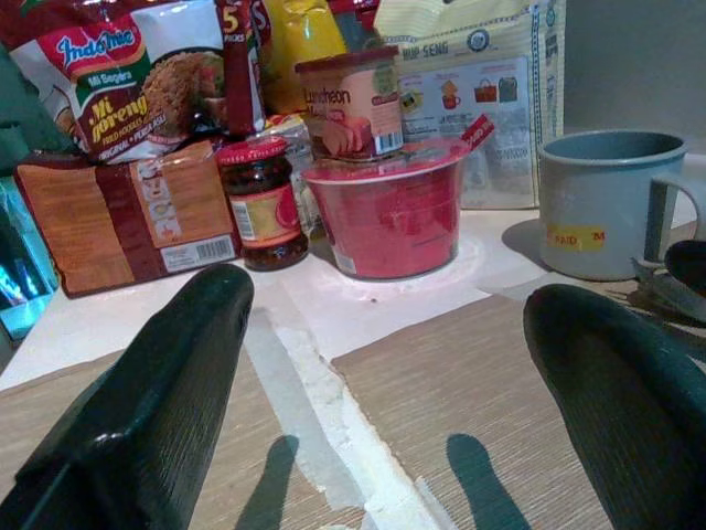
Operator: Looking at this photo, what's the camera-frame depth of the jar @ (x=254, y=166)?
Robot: 36.0 cm
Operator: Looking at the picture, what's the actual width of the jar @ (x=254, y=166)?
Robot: 5.0 cm
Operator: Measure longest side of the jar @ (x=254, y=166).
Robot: 11.0 cm
